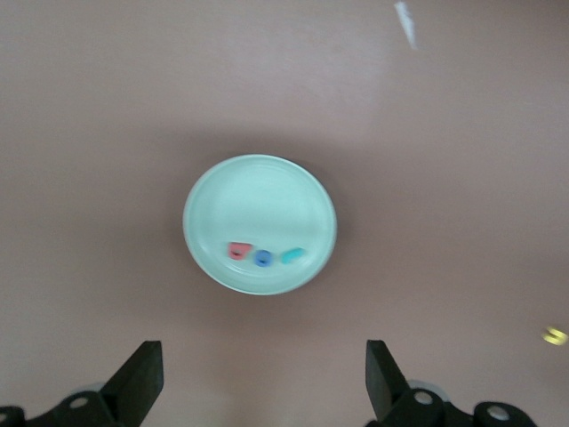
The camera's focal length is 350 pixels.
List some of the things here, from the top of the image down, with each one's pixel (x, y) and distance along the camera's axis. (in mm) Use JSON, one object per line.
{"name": "mint green plate", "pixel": [256, 224], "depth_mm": 475}
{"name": "red plastic piece", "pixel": [237, 251], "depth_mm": 488}
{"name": "blue plastic piece", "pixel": [291, 255], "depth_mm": 486}
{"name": "blue plastic piece", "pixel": [263, 258], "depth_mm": 491}

